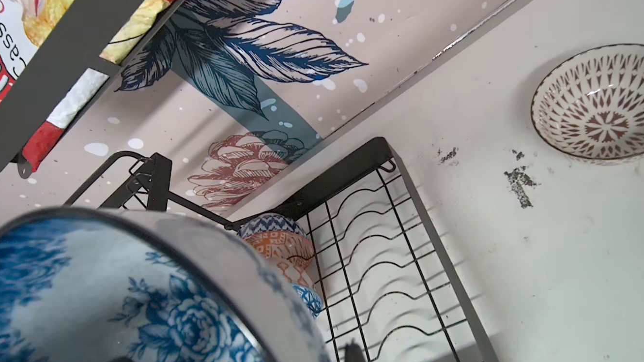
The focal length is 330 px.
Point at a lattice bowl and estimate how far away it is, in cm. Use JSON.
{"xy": [617, 100], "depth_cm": 32.2}
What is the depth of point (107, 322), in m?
0.119
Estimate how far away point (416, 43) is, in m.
0.520
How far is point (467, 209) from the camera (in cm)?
38.2
